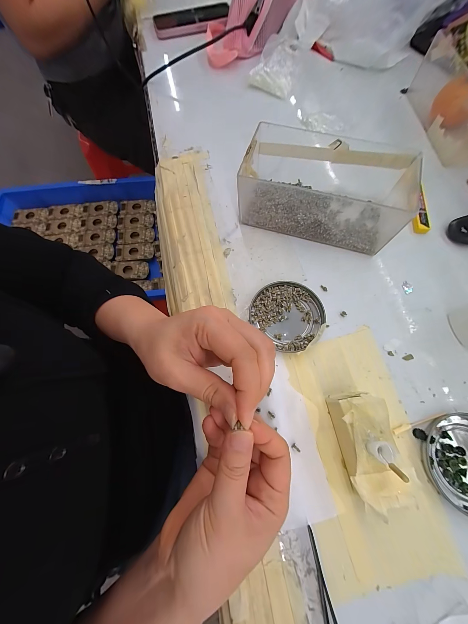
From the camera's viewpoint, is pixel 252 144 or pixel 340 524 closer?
pixel 340 524

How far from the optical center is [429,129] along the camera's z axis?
13.57 inches

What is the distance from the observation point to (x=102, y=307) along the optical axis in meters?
0.23

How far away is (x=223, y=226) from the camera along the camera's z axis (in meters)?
0.30

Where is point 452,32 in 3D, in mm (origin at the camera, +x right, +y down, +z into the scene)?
(301, -385, 317)

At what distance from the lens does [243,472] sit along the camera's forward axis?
0.469 feet

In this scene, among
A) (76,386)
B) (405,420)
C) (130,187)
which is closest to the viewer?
(76,386)

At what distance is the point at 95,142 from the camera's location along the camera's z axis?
31.14 inches

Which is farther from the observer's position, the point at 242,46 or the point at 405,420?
the point at 242,46

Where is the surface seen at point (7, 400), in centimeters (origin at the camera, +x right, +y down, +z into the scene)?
(-14.2, 5.5, 14.4)

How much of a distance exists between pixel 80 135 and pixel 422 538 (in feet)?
3.98

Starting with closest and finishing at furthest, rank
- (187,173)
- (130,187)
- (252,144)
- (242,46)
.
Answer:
(252,144) → (187,173) → (242,46) → (130,187)

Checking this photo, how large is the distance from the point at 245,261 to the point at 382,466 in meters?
0.23

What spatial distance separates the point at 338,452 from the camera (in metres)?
0.21

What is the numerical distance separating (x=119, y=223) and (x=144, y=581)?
70.7cm

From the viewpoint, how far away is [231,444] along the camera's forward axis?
0.14 meters

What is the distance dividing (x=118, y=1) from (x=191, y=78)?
1.482ft

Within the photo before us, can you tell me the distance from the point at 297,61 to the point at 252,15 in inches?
4.24

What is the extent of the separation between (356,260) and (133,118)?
0.78m

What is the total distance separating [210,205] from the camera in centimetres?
31.8

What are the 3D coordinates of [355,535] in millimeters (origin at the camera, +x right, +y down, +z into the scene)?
(99, 184, 189)

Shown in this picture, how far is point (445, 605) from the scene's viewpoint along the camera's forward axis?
174mm
